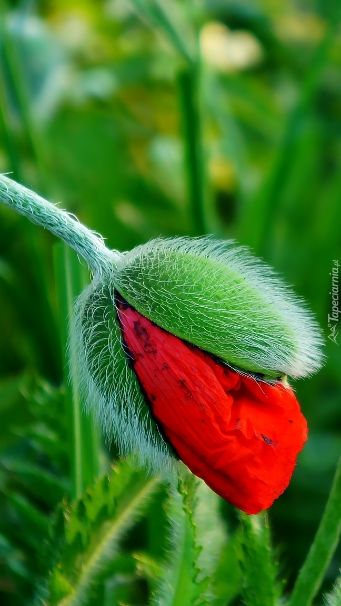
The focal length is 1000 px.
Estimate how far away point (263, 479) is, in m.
0.104
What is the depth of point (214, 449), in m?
0.104
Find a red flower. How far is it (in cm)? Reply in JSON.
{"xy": [217, 414], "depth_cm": 10.5}
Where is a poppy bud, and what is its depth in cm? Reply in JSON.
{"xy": [200, 364], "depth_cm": 10.8}
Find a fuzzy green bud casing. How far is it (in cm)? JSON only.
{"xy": [221, 305], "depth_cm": 11.1}
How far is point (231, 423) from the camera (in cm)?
10.5
